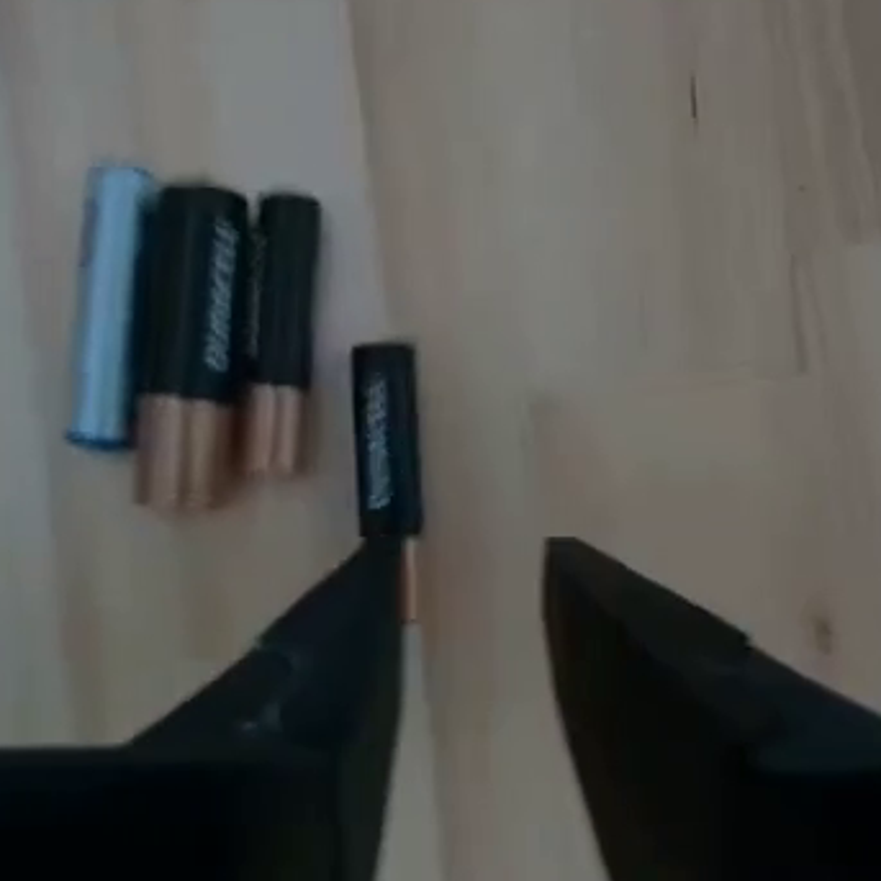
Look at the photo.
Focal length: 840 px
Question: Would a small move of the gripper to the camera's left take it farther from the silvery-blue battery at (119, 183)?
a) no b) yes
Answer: a

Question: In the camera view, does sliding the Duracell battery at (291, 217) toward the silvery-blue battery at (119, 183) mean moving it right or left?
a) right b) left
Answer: b

